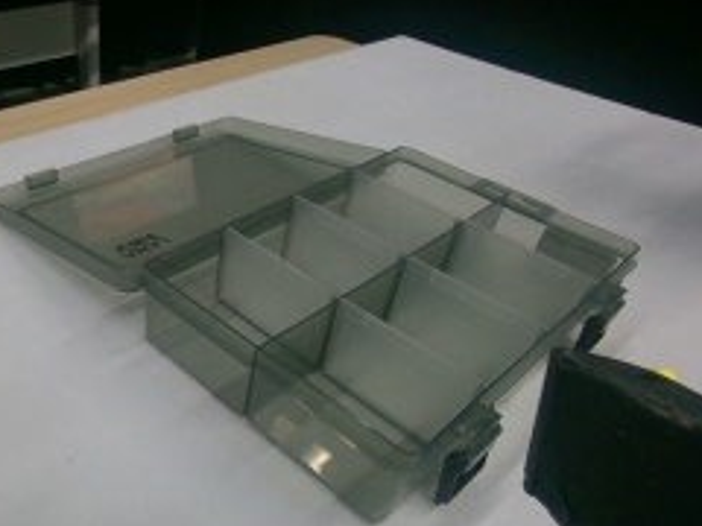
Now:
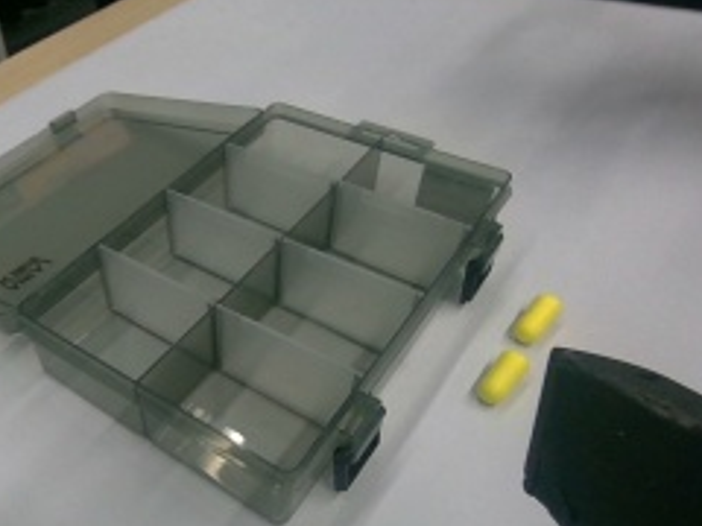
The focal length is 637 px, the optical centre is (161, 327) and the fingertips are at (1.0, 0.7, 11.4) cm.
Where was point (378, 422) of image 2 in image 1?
[492, 440]
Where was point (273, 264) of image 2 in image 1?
[392, 280]
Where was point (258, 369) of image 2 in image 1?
[362, 377]
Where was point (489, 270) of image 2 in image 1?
[604, 334]
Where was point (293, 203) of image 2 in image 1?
[418, 231]
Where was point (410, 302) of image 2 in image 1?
[536, 334]
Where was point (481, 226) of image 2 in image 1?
[604, 287]
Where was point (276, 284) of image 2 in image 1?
[388, 303]
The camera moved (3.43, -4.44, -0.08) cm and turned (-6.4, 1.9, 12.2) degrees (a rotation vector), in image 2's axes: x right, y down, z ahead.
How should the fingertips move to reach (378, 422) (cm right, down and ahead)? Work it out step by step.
Match in image 1: (492, 440)
Lens distortion: small
Corrected for the turn = (492, 440) rotated by (6.4, -1.9, -12.2) degrees = (472, 299)
Disparity in y = 299 - 422 = -123 px
Pixels from centre = 299 - 327 = -28 px
Depth = (focal length × move down - pixels from centre × move ahead) / disparity = (637 × (-4.44) - (-28) × (-0.08)) / (-123) = (-2828.28 - 2.24) / (-123) = -2830.52 / (-123) = 23.0 cm
Right of the camera = (x - centre x) × depth / focal length = (378 - 161) × 23.0 / 637 = 7.8 cm
Down from the camera = (y - centre y) × depth / focal length = (422 - 327) × 23.0 / 637 = 3.4 cm
From the fingertips = (right, down, depth) - fingertips = (7.8, 3.4, 23.0) - (1.0, 0.7, 11.4) = (6.8, 2.7, 11.6) cm
Is that point where the fingertips would close? no
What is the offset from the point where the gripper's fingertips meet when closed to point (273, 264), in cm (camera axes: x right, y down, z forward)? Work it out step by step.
Match in image 1: (392, 280)
Lens distortion: small
Corrected for the turn = (392, 280) rotated by (6.4, -1.9, -12.2) degrees = (350, 163)
Disparity in y = 163 - 264 = -101 px
Pixels from centre = 163 - 327 = -164 px
Depth = (focal length × move down - pixels from centre × move ahead) / disparity = (637 × (-4.44) - (-164) × (-0.08)) / (-101) = (-2828.28 - 13.12) / (-101) = -2841.4 / (-101) = 28.1 cm
Right of the camera = (x - centre x) × depth / focal length = (273 - 161) × 28.1 / 637 = 4.9 cm
Down from the camera = (y - centre y) × depth / focal length = (264 - 327) × 28.1 / 637 = -2.8 cm
From the fingertips = (right, down, depth) - fingertips = (4.9, -2.8, 28.1) - (1.0, 0.7, 11.4) = (3.9, -3.5, 16.7) cm
Is that point where the fingertips would close? no
